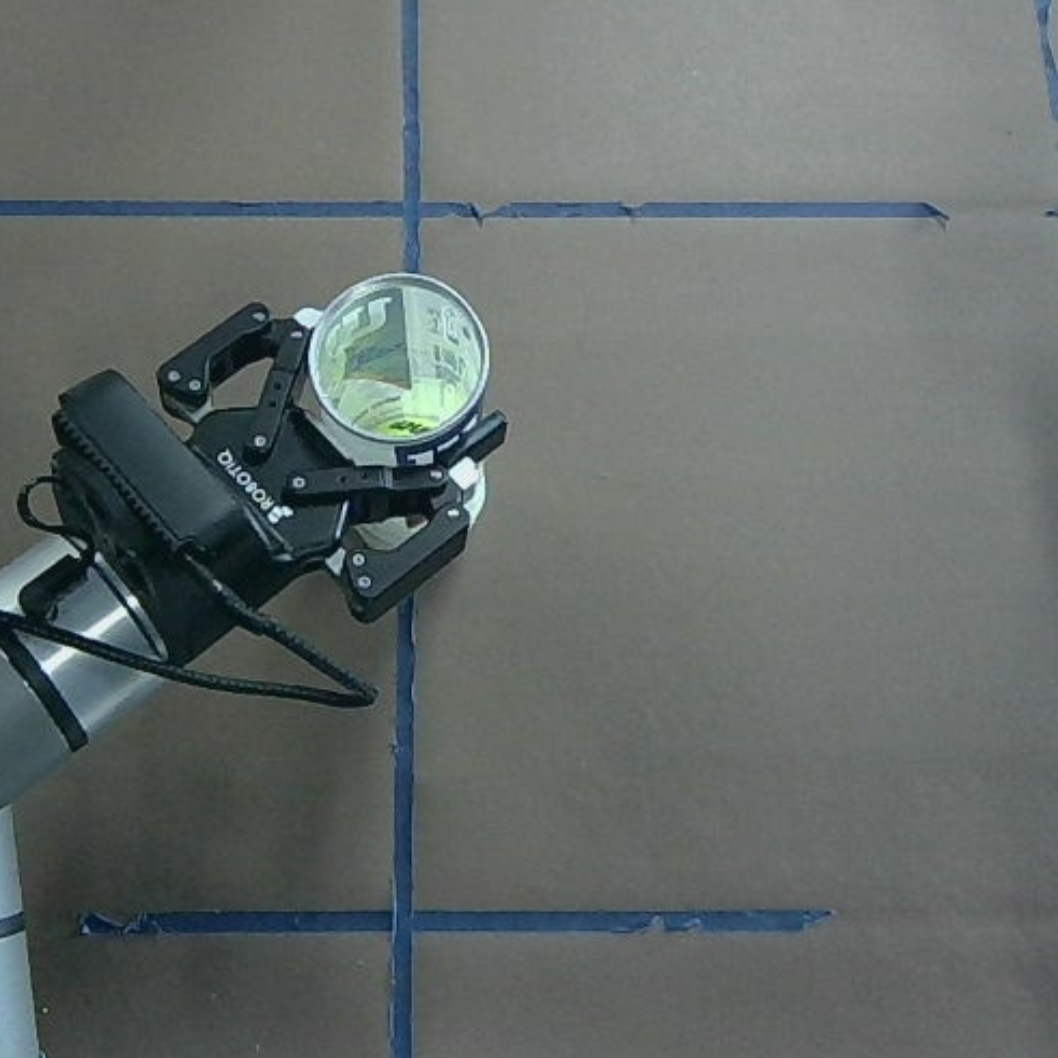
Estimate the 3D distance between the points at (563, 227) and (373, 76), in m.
0.155
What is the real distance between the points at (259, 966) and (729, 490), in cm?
35.2
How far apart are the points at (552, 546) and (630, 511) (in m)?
0.047
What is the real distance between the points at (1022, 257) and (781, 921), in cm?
40.9
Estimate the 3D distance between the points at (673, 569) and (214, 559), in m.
0.361
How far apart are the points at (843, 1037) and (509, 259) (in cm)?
45.0
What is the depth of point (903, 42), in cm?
94.4
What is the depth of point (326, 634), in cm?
81.1
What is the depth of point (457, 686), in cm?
79.5
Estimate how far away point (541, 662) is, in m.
0.798
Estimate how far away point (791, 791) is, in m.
0.784
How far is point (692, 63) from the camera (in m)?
0.935
